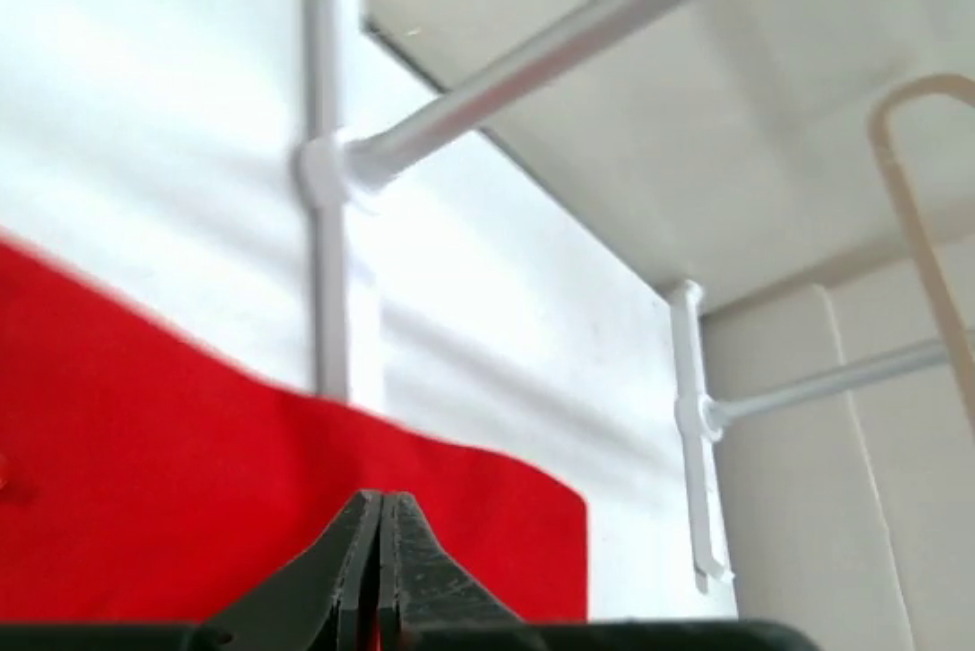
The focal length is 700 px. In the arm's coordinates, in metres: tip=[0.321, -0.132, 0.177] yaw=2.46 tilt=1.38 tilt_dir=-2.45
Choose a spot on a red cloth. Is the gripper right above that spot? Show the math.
Red cloth: pixel (172, 477)
Going straight down, the gripper lands at: (109, 584)
Offset right in the image ≈ 0.017 m
Offset up in the image ≈ 0.041 m
Image right, in the arm's axes = (cos(yaw), sin(yaw)) = (cos(2.46), sin(2.46)) = (-0.777, 0.630)
Image up, in the arm's axes = (-sin(yaw), cos(yaw)) = (-0.630, -0.777)
Move = offset right × image right + offset up × image up = 0.017 × (-0.777, 0.630) + 0.041 × (-0.630, -0.777) = (-0.039, -0.021) m
Goal = tip + move = (0.321, -0.132) + (-0.039, -0.021) = (0.282, -0.153) m
Length of the move = √((-0.039)² + (-0.021)²) = 0.044 m
Lined up (within 0.02 m)? 0.044 ≥ 0.02, so no
